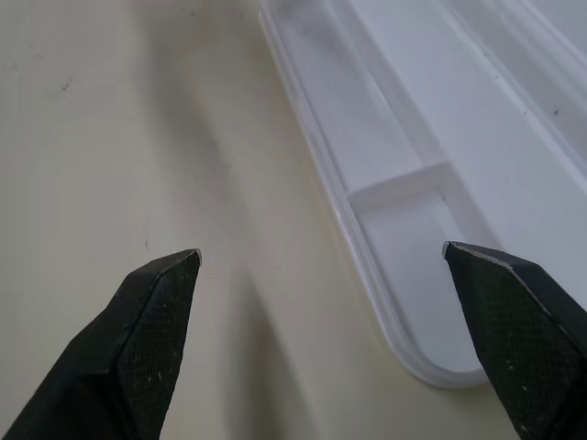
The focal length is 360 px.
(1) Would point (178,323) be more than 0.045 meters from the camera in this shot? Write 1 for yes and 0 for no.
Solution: 1
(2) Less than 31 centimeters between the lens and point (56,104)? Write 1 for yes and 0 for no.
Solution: 1
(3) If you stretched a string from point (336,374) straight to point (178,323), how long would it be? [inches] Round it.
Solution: Around 2 inches, point to point.
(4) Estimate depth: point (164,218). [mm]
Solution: Approximately 153 millimeters.
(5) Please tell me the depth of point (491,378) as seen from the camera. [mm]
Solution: I'd estimate 80 millimeters.
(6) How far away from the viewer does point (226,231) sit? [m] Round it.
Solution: Point (226,231) sits about 0.15 meters away.
